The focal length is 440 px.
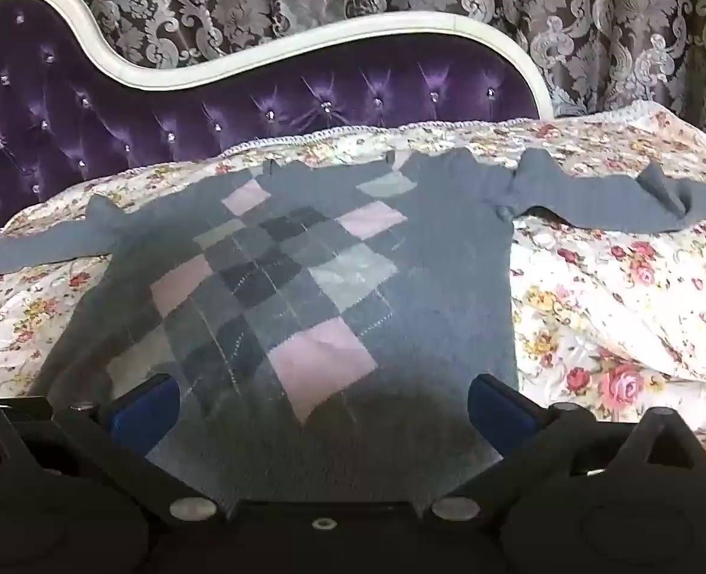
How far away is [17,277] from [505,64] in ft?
2.58

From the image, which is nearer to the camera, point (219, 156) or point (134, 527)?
point (134, 527)

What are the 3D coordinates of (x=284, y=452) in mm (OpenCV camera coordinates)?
(-32, 80, 204)

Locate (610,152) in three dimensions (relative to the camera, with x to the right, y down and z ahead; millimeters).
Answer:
(353, -180, 514)

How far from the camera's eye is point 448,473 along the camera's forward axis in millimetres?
188

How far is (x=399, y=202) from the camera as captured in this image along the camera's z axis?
42.4cm

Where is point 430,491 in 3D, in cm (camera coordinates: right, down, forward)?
(3.5, 9.0, 18.1)

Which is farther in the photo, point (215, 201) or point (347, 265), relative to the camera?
point (215, 201)

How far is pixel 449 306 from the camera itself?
0.28 m

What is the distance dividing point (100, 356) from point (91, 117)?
0.59 metres

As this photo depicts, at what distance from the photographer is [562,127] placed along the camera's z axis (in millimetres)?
603

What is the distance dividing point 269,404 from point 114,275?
24.3 cm

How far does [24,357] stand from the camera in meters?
0.31

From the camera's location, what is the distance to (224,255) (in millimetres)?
364

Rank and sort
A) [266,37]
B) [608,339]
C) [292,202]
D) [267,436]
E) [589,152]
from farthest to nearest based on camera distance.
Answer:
[266,37] > [589,152] > [292,202] > [608,339] > [267,436]

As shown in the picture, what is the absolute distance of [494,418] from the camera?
112mm

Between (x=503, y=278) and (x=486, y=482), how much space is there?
25.6 cm

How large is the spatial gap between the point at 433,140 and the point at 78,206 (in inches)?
21.48

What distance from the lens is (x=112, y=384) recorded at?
256 mm

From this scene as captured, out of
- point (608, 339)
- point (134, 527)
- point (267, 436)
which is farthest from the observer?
point (608, 339)

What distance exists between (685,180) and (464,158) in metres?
0.27

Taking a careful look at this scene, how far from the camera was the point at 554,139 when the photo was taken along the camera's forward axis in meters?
0.56

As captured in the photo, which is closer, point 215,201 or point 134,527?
point 134,527
